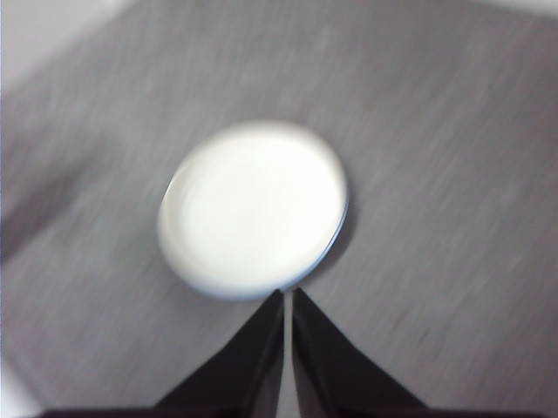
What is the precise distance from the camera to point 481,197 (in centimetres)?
44.0

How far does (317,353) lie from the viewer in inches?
3.28

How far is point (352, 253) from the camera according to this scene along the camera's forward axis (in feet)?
1.381

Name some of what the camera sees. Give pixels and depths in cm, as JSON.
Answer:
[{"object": "thin blue plate", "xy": [257, 209], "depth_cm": 46.6}]

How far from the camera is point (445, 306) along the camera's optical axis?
37.4cm

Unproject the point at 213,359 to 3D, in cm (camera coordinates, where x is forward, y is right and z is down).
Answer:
(8.2, -1.5, 3.2)

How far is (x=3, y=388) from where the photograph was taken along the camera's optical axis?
387 millimetres

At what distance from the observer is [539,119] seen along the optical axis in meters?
0.493

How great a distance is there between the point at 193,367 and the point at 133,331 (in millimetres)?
79

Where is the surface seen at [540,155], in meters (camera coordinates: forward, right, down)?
(0.462, 0.297, -0.061)

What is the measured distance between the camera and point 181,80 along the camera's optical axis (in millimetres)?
641

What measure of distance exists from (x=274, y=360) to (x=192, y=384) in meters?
0.027

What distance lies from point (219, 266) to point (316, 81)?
33.0cm

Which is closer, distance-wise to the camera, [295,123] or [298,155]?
[298,155]

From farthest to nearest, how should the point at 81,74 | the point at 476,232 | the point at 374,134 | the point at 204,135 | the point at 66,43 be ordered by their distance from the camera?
the point at 66,43
the point at 81,74
the point at 204,135
the point at 374,134
the point at 476,232

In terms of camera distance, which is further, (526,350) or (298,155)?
(298,155)

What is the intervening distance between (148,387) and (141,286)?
10.9cm

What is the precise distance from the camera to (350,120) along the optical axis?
1.772ft
